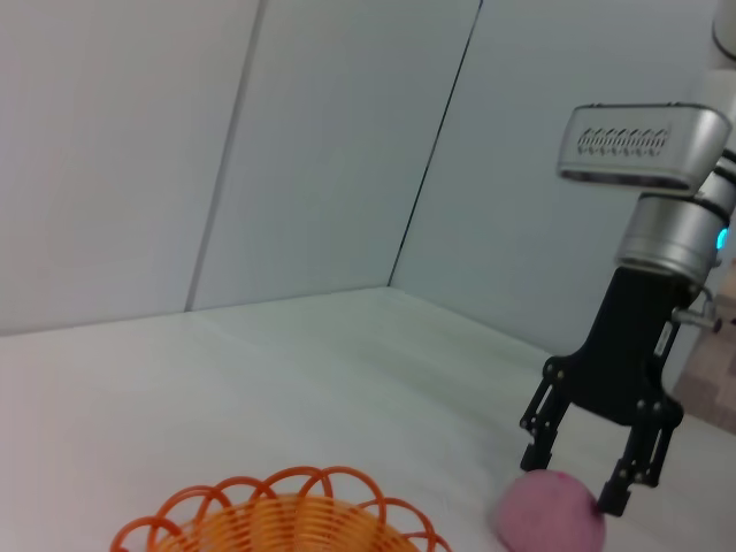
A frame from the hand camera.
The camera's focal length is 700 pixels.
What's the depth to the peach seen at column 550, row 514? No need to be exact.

From where the picture was taken, the peach seen at column 550, row 514 is about 40 centimeters away.

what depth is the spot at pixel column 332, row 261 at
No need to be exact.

The spot at pixel column 332, row 261 lies at roughly 79 centimeters from the camera.

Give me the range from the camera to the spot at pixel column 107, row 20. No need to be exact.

Measured from the camera, the spot at pixel column 107, row 20 is 45 centimeters away.

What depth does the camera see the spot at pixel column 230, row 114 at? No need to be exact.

The spot at pixel column 230, row 114 is at a depth of 57 centimeters.

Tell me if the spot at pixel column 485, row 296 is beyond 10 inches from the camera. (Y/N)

Y

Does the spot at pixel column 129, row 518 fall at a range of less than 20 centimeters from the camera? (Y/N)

N

